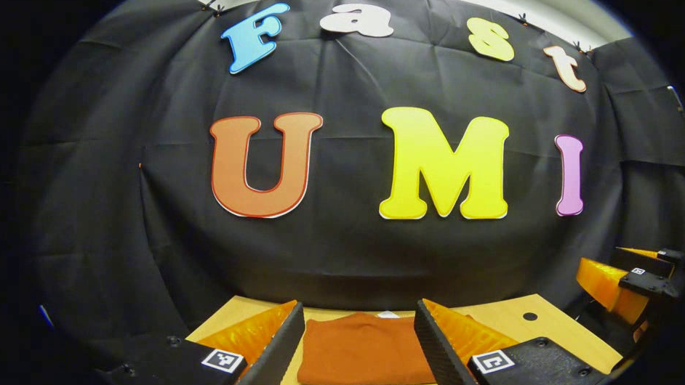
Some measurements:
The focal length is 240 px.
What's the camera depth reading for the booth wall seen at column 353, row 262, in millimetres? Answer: 516 mm
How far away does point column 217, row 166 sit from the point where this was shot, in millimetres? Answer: 554 mm
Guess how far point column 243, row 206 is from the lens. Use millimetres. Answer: 539 mm
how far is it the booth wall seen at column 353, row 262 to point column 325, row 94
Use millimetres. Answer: 476 mm
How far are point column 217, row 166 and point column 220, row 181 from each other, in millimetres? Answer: 48 mm
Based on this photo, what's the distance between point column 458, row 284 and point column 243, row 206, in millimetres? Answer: 587 mm
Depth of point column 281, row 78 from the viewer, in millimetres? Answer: 552 mm
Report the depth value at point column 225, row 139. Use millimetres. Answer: 558 mm
